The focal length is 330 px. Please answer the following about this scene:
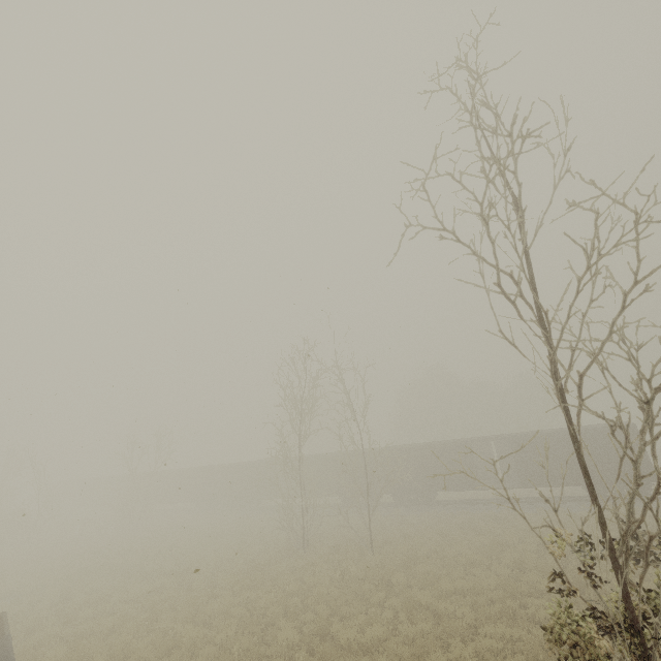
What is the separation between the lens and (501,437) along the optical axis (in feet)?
85.3

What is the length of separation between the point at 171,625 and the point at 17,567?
19.8 m

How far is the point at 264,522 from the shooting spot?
29953 millimetres

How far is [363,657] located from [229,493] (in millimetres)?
31549

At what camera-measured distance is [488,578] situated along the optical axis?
12.3 m

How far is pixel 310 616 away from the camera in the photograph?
37.3 feet

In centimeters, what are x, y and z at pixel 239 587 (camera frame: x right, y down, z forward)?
(-393, 1105, 1423)

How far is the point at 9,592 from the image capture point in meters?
17.9

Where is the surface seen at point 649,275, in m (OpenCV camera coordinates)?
(3.75, -0.65, 3.89)

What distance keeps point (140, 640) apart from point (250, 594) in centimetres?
383

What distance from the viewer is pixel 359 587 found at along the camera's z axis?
42.9ft

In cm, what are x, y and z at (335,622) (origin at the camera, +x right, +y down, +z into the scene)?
(14, 896, 1015)

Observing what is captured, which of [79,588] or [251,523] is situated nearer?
[79,588]

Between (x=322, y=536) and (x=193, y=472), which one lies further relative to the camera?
(x=193, y=472)

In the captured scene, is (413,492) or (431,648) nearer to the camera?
(431,648)

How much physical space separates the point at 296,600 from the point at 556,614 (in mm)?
10871

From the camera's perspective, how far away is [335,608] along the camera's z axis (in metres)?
11.7

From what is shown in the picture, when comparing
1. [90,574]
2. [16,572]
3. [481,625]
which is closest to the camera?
[481,625]

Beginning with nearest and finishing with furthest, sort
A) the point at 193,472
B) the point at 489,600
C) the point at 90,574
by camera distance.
the point at 489,600 → the point at 90,574 → the point at 193,472

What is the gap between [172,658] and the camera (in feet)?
31.4

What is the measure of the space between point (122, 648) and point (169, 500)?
3468cm
